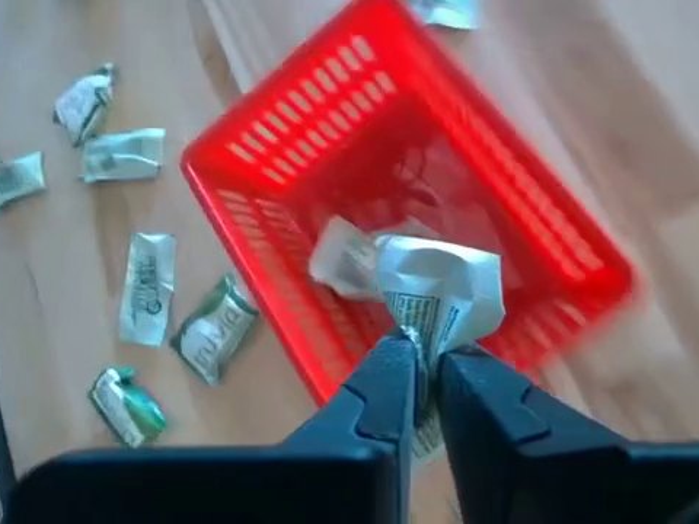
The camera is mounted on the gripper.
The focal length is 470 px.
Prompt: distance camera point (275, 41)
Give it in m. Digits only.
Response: 0.270

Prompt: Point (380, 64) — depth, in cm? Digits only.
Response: 21.2

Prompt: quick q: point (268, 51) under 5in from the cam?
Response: nope

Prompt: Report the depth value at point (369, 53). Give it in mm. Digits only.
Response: 206

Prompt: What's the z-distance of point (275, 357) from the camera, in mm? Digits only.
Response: 243

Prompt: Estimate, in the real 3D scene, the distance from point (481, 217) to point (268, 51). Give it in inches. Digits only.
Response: 6.1

